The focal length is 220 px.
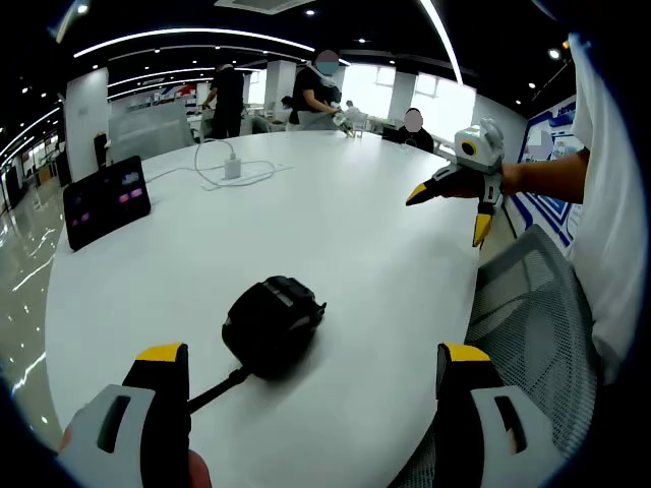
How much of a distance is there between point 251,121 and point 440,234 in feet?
10.787

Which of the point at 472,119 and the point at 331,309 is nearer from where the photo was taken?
the point at 331,309

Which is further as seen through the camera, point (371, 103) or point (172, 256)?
point (371, 103)

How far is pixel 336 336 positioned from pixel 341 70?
7150 millimetres

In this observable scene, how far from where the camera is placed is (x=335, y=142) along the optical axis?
1.101 meters

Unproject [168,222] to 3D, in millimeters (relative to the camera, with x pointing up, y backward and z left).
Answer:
(51, -348, 299)

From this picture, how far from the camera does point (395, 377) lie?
0.617 ft

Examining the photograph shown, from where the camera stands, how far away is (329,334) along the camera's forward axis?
22.5 cm

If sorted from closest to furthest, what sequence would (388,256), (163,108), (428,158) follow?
1. (388,256)
2. (163,108)
3. (428,158)

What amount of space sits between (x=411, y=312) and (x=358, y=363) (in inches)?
4.21

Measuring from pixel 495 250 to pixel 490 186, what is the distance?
168 millimetres

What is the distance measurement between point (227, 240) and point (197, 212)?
0.125 meters

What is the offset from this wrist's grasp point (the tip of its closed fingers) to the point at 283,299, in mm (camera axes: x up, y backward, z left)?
(21, -37, 30)

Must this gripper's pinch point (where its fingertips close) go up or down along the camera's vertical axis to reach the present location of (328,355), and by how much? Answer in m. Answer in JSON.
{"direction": "down", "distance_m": 0.053}

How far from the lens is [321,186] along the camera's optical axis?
1.799 ft

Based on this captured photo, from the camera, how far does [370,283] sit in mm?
297

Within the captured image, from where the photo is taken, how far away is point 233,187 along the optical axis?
489 millimetres

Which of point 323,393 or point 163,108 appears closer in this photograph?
point 323,393

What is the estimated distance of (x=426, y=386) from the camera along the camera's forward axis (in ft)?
0.586

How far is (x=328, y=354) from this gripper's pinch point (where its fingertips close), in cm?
10.5

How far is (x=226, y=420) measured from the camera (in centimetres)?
13.2

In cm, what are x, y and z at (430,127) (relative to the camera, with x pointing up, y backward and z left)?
(319.3, -453.3, -293.7)

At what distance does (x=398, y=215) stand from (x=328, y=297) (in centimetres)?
30.7

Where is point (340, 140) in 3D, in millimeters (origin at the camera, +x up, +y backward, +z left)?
(642, -1180, -120)

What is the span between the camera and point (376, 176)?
2.273 ft

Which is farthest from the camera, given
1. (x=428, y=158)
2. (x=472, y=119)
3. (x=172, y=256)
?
(x=472, y=119)

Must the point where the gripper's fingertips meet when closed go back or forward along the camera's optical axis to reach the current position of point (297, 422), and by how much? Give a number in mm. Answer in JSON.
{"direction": "forward", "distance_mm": 29}
